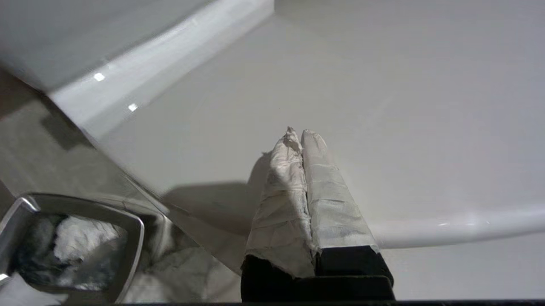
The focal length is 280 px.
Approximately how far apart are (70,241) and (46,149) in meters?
0.36

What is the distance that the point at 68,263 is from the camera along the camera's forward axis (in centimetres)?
55.3

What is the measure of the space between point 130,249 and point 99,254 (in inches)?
4.36

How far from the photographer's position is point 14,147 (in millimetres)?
774

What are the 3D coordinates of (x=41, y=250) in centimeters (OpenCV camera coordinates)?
(-45.4, 18.4, 54.1)

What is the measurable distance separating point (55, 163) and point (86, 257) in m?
0.38

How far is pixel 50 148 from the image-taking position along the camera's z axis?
79.4 cm

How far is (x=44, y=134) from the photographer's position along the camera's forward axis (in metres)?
0.80

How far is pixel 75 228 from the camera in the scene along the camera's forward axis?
1.981 feet

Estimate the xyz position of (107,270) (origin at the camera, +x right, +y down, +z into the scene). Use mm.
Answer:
(-321, 220, 534)

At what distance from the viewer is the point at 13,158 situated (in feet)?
2.52

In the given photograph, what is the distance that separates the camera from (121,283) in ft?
1.64

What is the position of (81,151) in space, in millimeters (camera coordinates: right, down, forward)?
(-562, -16, 808)

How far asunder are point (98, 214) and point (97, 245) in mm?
117

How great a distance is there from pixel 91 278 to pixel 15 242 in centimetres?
13.8

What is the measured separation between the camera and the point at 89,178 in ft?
2.60

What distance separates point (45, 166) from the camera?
782 millimetres
